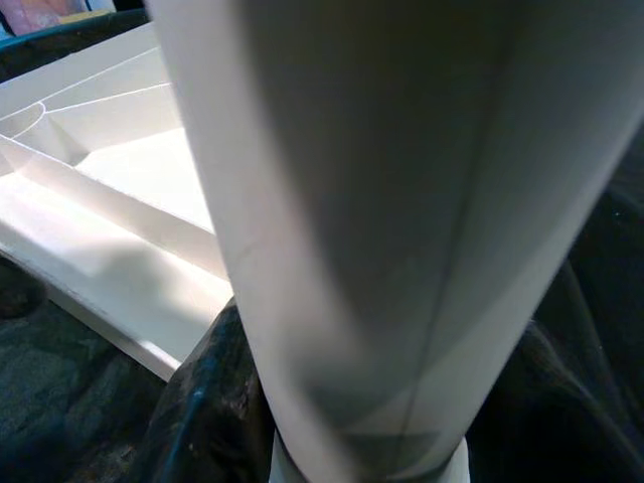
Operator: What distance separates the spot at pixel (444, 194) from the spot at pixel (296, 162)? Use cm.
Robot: 1.6
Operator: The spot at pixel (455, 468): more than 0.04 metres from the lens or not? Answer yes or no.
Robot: Yes.
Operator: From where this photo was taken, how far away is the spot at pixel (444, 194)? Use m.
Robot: 0.042
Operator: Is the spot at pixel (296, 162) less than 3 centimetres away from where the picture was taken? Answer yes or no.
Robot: No.
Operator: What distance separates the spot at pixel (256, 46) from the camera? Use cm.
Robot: 3.8
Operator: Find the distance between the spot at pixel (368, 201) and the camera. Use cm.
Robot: 4.3
